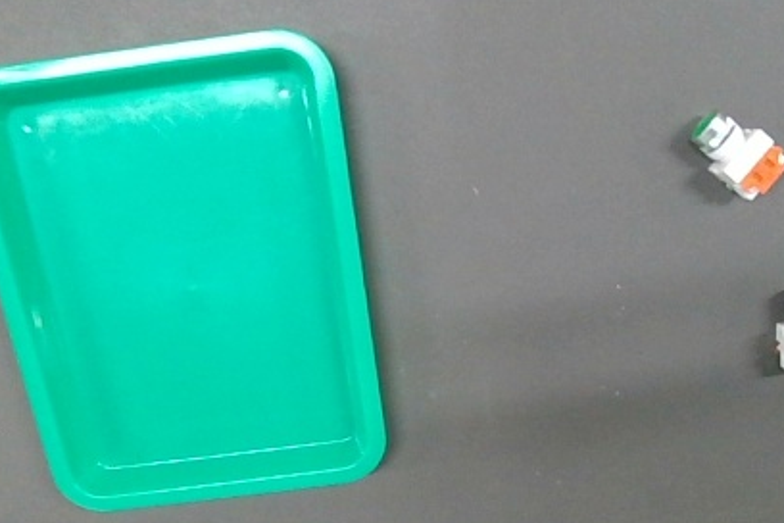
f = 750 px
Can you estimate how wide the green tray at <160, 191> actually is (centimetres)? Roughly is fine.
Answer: ~26 cm
